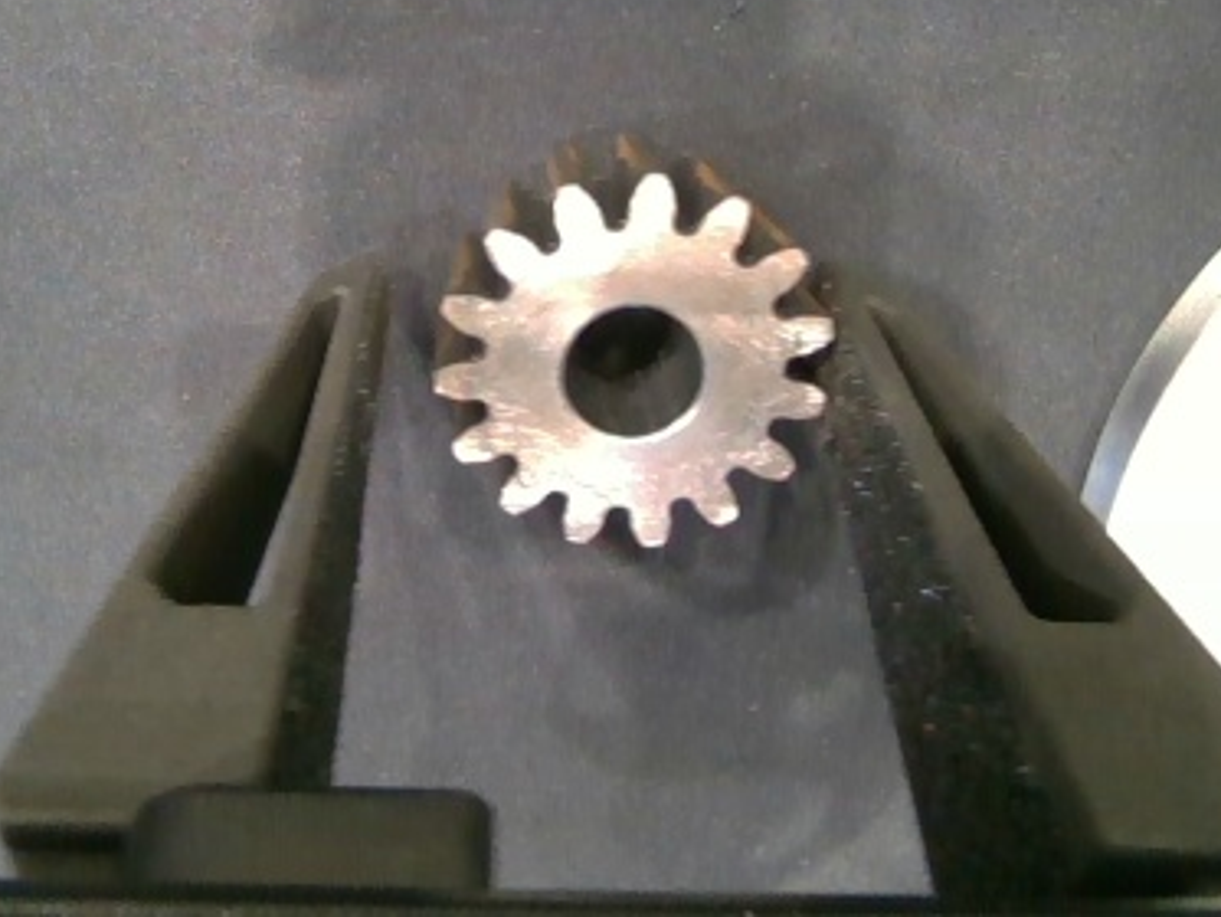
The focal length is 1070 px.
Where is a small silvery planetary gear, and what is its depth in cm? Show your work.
Position in the image: (623, 374)
Edges: (621, 509), (651, 170)
Span in the image = sqrt((651 - 621)**2 + (509 - 170)**2) = 340 px
Real span ~ 3.9 cm
Depth = focal length * real span / span in the image = 1070 * 3.9 / 340 = 12.3 cm
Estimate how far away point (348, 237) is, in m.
0.132
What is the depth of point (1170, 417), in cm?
13.3
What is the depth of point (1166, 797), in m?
0.064
